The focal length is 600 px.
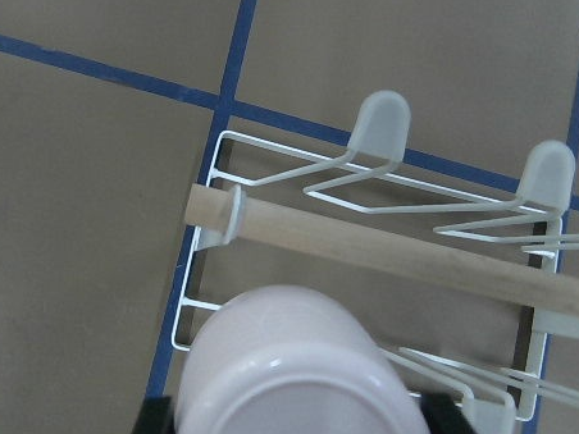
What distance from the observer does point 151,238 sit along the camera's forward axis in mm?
351

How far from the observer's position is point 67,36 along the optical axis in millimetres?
351

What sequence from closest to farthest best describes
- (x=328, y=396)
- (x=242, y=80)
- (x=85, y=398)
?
(x=328, y=396) < (x=85, y=398) < (x=242, y=80)

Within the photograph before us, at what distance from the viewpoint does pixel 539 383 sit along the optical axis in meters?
0.389

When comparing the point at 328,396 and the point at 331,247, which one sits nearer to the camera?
the point at 328,396

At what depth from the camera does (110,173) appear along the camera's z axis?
349 millimetres

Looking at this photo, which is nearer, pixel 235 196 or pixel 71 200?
pixel 235 196

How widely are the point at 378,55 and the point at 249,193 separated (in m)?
0.126

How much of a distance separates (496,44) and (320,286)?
203 millimetres

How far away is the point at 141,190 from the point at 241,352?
23.2 centimetres

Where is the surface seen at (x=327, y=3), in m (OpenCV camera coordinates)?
(0.024, -0.139, 0.387)

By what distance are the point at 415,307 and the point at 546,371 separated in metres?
0.096

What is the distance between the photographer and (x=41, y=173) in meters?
0.341

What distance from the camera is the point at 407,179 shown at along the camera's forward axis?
38.1cm

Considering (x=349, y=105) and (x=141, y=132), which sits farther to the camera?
(x=349, y=105)

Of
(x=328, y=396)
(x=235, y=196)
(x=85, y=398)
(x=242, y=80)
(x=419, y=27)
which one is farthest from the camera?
(x=419, y=27)

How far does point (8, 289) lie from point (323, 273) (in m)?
0.186

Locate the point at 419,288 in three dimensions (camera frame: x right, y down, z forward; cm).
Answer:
(8.2, 4.5, 38.3)

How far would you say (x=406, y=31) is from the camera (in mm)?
397

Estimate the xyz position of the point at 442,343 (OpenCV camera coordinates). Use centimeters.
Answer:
(9.6, 8.0, 38.3)

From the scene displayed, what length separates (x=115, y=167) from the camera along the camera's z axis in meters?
0.350

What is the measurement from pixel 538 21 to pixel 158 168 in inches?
10.93

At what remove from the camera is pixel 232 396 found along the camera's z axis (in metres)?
0.131
